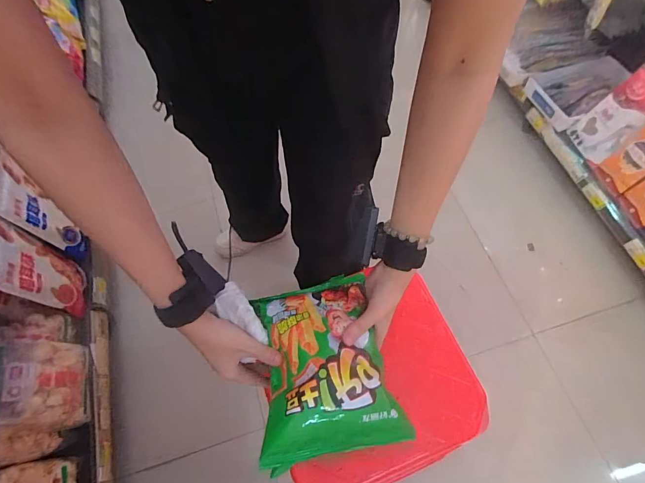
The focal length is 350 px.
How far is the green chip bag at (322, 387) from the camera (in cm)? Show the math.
Edges: (292, 292), (336, 453)
Actual size ≈ 18.3 cm
Size in pixels = sqrt((336 - 292)^2 + (453 - 292)^2) = 167 px
Distance from the camera = focal length * actual size / size in pixels = 350 * 18.3 / 167 = 38.4 cm
